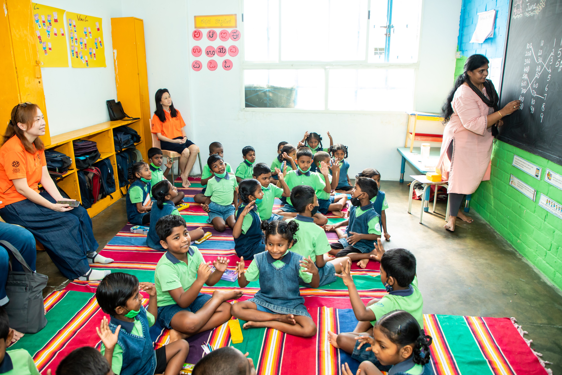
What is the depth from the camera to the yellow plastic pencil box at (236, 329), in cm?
237.3
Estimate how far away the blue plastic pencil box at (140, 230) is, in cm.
401.6
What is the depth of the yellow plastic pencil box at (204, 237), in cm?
386.3
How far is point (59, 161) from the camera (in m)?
3.875
